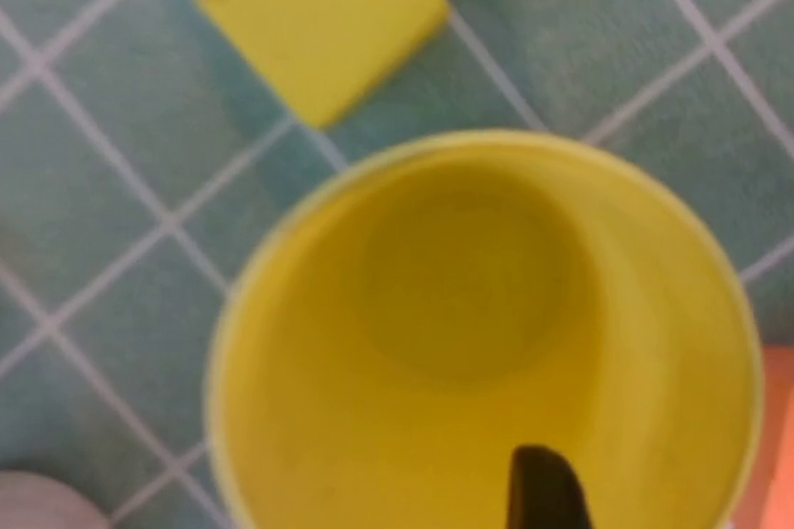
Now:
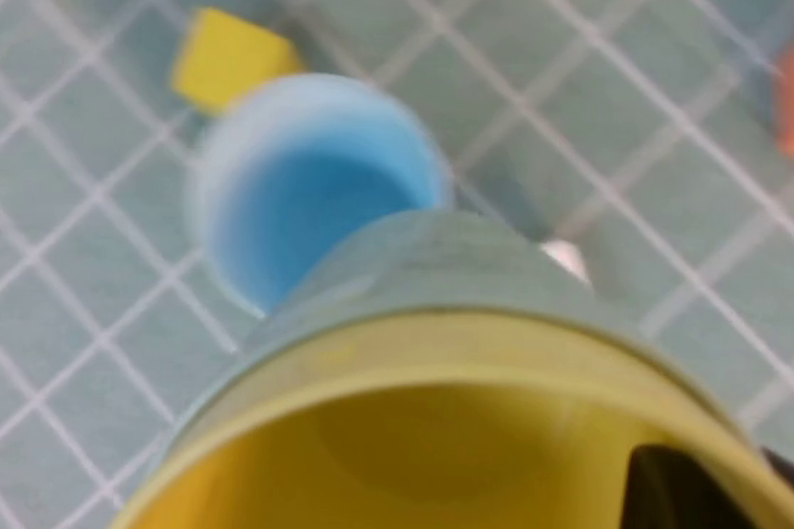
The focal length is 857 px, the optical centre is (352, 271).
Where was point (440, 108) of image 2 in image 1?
[149, 369]
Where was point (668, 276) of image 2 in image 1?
out of view
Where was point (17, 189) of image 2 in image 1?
out of view
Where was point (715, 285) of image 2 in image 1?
out of view
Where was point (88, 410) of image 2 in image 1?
out of view
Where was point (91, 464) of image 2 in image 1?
out of view
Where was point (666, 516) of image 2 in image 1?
on the gripper
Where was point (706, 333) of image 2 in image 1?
out of view
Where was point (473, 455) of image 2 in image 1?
out of view
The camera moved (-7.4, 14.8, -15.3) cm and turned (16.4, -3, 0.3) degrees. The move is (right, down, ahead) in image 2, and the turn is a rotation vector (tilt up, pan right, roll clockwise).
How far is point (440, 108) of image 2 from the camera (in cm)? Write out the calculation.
Match in image 1: (149, 369)
Lens distortion: small
With the camera's turn undone = (149, 369) rotated by (-16.4, 3, -0.3) degrees = (183, 632)
Disparity in y = 632 - 108 = 524 px
Pixels from centre = 632 - 271 = 361 px
Depth = (focal length * move down - pixels from centre * move ahead) / disparity = (857 * 14.8 - 361 * (-15.3)) / 524 = (12683.6 - (-5523.3)) / 524 = 18206.9 / 524 = 34.7 cm
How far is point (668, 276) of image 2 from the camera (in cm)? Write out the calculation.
Match in image 1: out of view, so can't triangulate
Depth ~ 33.0 cm
